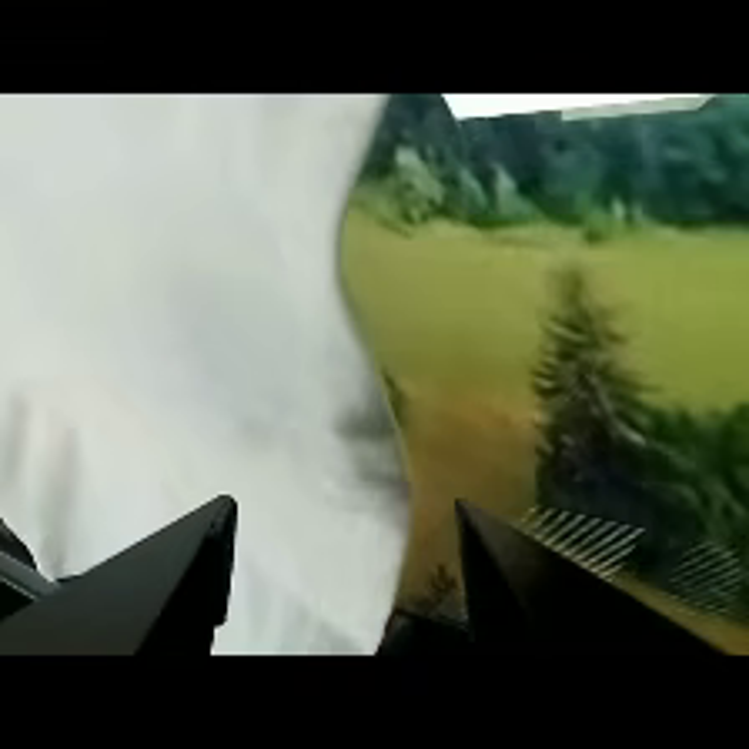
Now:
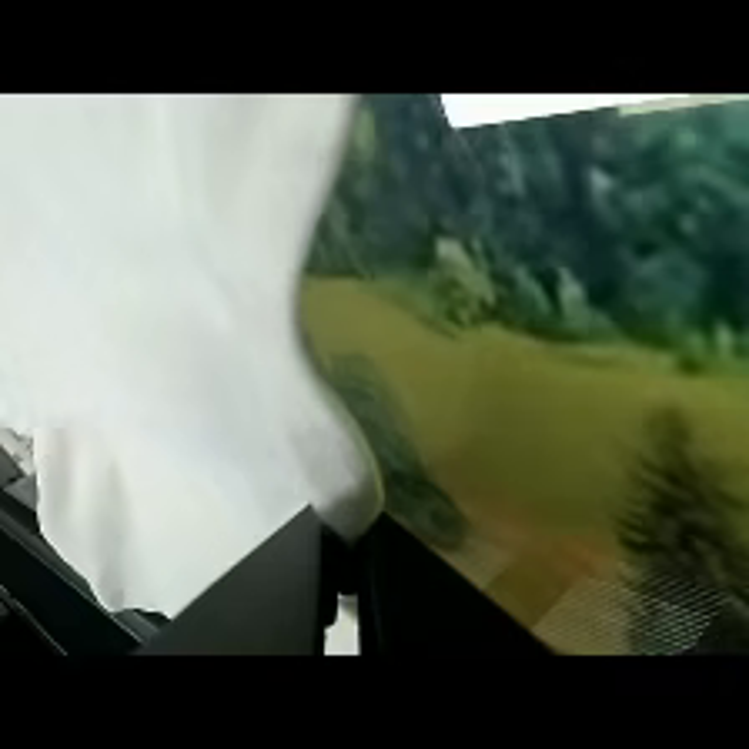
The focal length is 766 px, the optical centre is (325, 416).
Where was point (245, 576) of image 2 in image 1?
on the gripper
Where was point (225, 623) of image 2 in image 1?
on the gripper
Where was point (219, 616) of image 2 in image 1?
on the gripper
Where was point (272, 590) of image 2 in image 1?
on the gripper
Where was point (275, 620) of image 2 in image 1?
on the gripper
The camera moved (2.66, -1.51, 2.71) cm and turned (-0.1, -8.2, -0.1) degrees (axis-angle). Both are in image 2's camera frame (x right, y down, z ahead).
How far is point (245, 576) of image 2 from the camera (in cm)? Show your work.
Match in image 1: it moves with the camera, so can't triangulate
Depth ≈ 12.2 cm
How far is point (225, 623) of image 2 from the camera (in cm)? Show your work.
Match in image 1: it moves with the camera, so can't triangulate
Depth ≈ 10.6 cm
